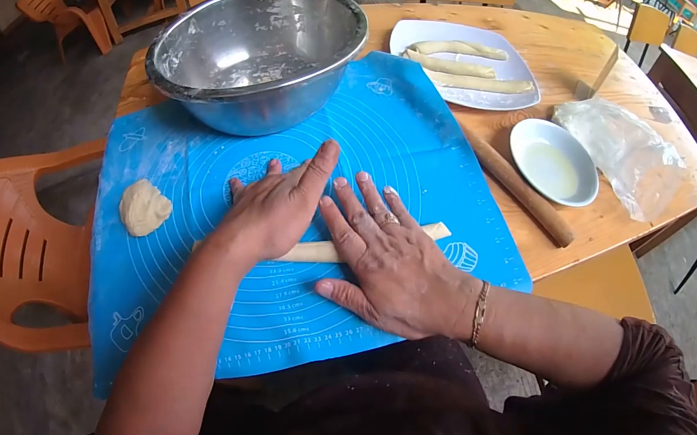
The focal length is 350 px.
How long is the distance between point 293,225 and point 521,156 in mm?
288

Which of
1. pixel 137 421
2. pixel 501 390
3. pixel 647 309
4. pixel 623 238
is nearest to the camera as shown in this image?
pixel 137 421

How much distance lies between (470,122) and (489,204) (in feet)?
0.430

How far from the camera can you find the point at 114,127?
1.414ft

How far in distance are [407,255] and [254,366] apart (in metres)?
0.173

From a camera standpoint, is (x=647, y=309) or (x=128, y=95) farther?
(x=647, y=309)

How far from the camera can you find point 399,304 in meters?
0.283

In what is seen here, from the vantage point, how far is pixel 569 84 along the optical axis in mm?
517

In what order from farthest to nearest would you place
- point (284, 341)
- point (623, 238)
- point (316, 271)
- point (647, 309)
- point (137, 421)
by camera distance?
point (647, 309), point (623, 238), point (316, 271), point (284, 341), point (137, 421)

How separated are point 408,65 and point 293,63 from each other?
0.570ft

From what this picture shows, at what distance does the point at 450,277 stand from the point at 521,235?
0.143 meters

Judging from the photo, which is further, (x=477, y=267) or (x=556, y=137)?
(x=556, y=137)

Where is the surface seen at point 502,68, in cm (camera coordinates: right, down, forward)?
(25.4, -25.0, 50.6)

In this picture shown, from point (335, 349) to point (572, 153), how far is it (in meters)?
0.382

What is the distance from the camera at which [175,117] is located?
43.4cm

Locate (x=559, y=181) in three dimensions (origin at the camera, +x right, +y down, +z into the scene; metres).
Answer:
(0.257, -0.047, 0.373)

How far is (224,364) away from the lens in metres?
0.291

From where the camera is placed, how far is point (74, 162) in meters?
1.064

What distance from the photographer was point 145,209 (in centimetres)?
34.1

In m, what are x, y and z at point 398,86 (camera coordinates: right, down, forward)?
(0.068, -0.180, 0.457)

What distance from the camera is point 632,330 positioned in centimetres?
22.2

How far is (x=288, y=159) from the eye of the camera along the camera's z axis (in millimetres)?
403

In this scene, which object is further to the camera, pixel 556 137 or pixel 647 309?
pixel 647 309
